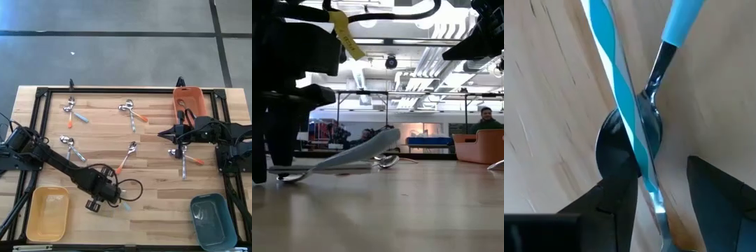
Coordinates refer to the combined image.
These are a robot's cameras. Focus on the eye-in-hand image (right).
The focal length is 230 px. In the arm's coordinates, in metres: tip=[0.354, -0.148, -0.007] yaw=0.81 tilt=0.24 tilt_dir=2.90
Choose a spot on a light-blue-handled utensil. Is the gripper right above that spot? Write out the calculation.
Light-blue-handled utensil: pixel (621, 105)
Where the gripper would land: (665, 167)
Gap right in the image ≈ -0.014 m
Gap up in the image ≈ 0.031 m
Image right, in the arm's axes = (cos(yaw), sin(yaw)) = (cos(0.81), sin(0.81)) = (0.689, 0.724)
Image up, in the arm's axes = (-sin(yaw), cos(yaw)) = (-0.724, 0.689)
Move = gap right × image right + gap up × image up = -0.014 × (0.689, 0.724) + 0.031 × (-0.724, 0.689) = (-0.032, 0.011) m
Target = tip + move = (0.354, -0.148) + (-0.032, 0.011) = (0.322, -0.137) m
Distance to move = √((-0.032)² + 0.011²) = 0.034 m
Lined up (within 0.02 m)? 0.034 ≥ 0.02, so no
